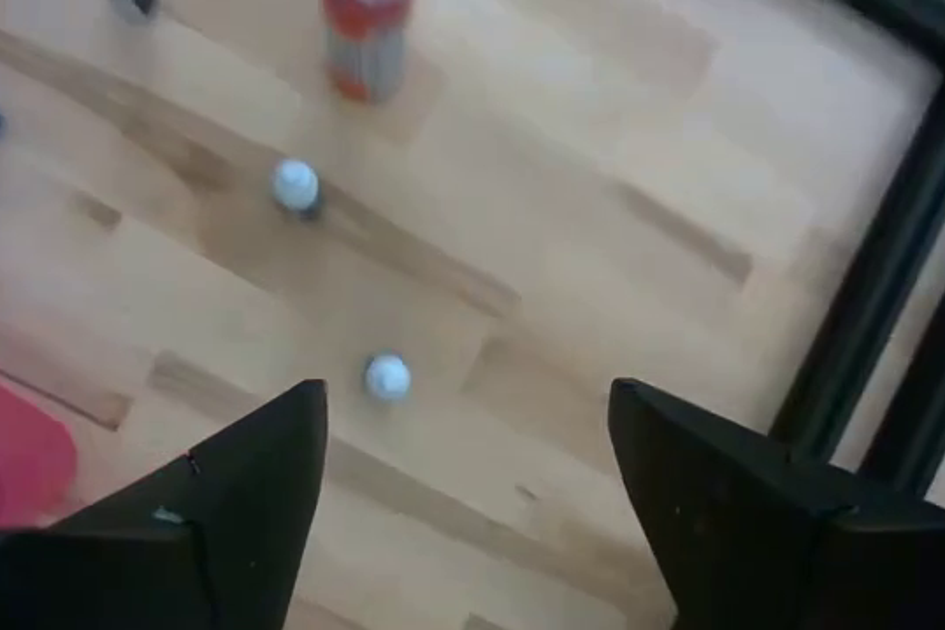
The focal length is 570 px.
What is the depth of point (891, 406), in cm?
29.6
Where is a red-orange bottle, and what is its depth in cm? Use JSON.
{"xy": [367, 50], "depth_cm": 22.3}
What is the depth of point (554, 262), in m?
0.284
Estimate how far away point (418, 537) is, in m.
0.275
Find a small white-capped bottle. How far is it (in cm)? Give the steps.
Pixel: (385, 376)
Opposite edges: (386, 351), (386, 402)
Span in pixels = 402 - 351 = 51 px
Real span: about 2.4 cm
Depth = focal length * real span / span in pixels = 570 * 2.4 / 51 = 26.8 cm
